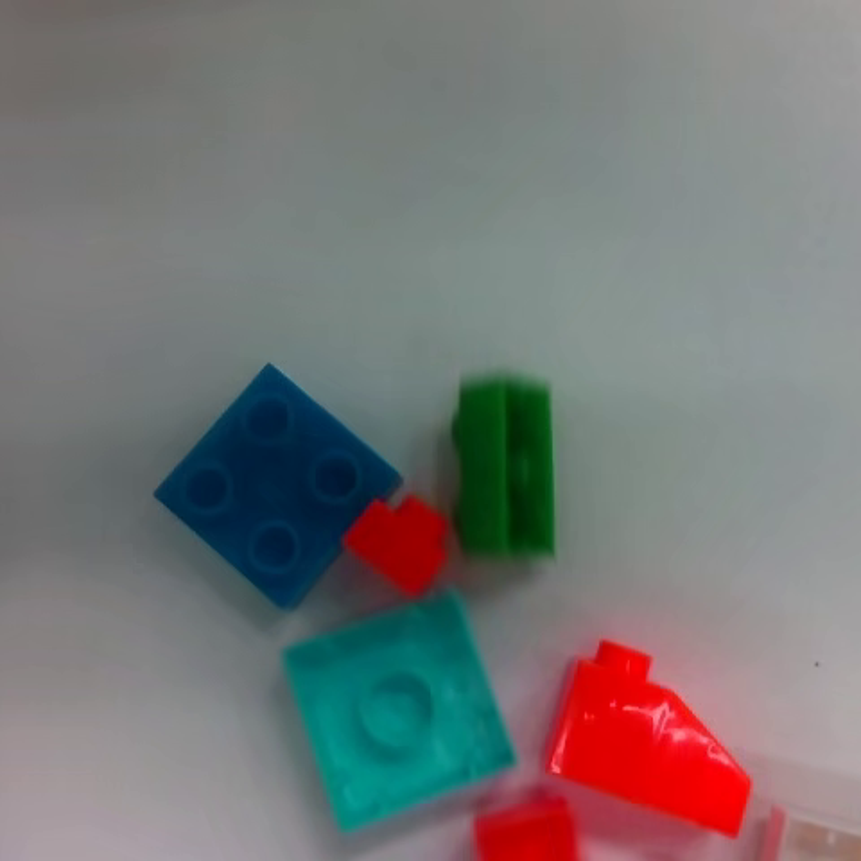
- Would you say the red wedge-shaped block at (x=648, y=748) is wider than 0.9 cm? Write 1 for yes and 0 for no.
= 1
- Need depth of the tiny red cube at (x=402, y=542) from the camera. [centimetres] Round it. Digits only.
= 18
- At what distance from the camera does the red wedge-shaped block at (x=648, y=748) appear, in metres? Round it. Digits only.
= 0.17
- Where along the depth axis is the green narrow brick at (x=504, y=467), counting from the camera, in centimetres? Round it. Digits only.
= 18
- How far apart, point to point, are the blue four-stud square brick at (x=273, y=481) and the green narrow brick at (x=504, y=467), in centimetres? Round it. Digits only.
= 4
